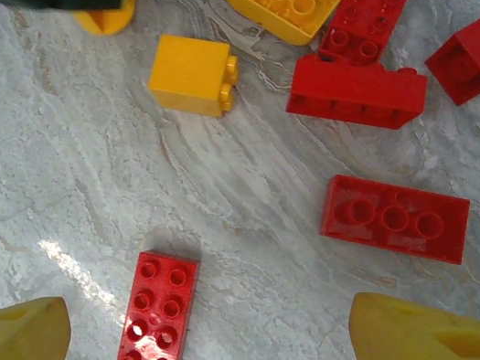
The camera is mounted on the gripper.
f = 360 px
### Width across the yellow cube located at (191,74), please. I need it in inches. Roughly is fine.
2

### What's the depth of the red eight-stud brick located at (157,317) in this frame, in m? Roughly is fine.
0.18

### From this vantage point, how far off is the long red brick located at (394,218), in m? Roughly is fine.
0.18

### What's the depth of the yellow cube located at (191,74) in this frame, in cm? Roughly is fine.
19

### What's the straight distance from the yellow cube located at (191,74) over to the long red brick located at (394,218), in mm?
127

